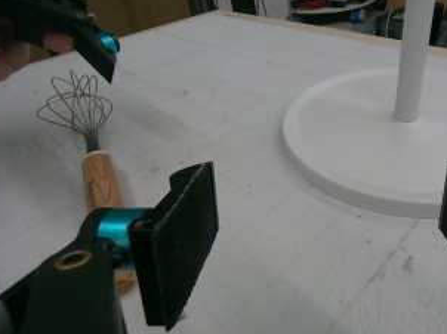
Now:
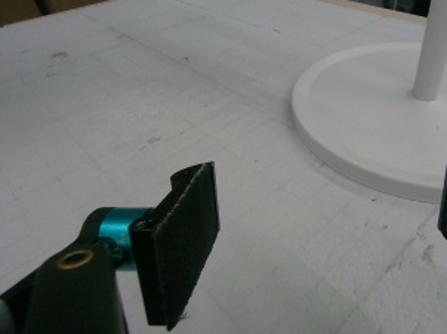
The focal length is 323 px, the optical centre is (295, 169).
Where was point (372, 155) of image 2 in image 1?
[356, 175]
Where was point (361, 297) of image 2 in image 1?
[346, 307]
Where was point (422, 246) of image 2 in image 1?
[403, 257]
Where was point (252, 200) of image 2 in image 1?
[246, 221]
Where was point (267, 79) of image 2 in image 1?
[260, 107]
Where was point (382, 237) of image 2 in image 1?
[366, 250]
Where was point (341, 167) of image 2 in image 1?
[328, 187]
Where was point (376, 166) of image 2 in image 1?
[360, 185]
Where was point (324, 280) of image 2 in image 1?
[313, 292]
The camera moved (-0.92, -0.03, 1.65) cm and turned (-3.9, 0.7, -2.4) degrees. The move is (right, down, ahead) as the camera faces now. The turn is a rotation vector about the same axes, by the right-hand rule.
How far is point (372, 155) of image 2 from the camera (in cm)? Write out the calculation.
Same point in image 1: (356, 175)
Lens distortion: small
With the camera's turn undone = (356, 175) rotated by (3.9, -0.7, 2.4) degrees = (352, 155)
Shift in x = 352 − 372 = -20 px
Pixels from centre = 352 − 295 = 57 px
Depth = (focal length × move right − pixels from centre × move ahead) / shift = (323 × (-0.92) − 57 × 1.65) / (-20) = (-297.16 − 94.05) / (-20) = -391.21 / (-20) = 19.6 cm
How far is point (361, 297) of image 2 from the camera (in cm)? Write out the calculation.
Same point in image 1: (346, 307)
Lens distortion: small
With the camera's turn undone = (346, 307) rotated by (3.9, -0.7, 2.4) degrees = (335, 283)
Shift in x = 335 − 361 = -26 px
Pixels from centre = 335 − 295 = 40 px
Depth = (focal length × move right − pixels from centre × move ahead) / shift = (323 × (-0.92) − 40 × 1.65) / (-26) = (-297.16 − 66) / (-26) = -363.16 / (-26) = 14.0 cm
